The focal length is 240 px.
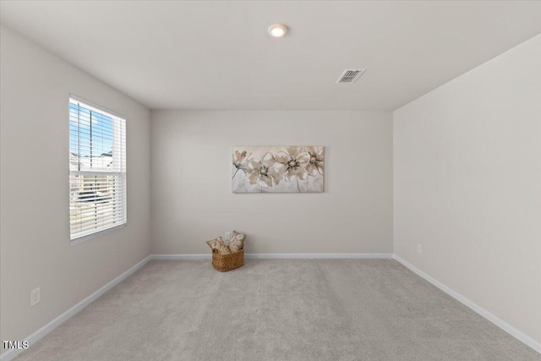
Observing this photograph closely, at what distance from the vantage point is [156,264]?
3783 millimetres

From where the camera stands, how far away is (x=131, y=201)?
11.3ft

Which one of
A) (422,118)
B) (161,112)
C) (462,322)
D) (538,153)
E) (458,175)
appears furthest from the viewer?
(161,112)

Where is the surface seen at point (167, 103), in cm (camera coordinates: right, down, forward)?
(-154, -115, 363)

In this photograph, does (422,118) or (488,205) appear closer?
(488,205)

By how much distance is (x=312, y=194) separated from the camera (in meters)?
4.04

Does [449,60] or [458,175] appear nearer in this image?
[449,60]

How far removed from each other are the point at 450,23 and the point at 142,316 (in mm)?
3571

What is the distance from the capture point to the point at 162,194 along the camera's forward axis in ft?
13.1

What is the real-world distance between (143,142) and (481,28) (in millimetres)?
4063

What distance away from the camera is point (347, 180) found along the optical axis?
4.05 m

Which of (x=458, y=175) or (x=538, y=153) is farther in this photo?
(x=458, y=175)

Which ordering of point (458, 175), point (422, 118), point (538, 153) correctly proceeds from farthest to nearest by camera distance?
point (422, 118) → point (458, 175) → point (538, 153)

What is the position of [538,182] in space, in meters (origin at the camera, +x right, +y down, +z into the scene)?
(2.10, 0.01, 1.91)

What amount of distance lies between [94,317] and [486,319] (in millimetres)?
3756

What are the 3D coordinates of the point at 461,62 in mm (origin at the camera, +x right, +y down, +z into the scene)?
(1815, -1122, 2297)

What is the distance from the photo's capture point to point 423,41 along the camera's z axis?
1.96 metres

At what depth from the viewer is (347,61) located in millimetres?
2295

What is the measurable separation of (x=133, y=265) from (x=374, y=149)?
4.12 meters

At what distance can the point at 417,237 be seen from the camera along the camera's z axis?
3.41 m

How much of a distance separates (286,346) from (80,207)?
241 cm

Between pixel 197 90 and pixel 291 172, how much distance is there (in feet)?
6.17

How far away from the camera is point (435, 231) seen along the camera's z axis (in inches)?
119
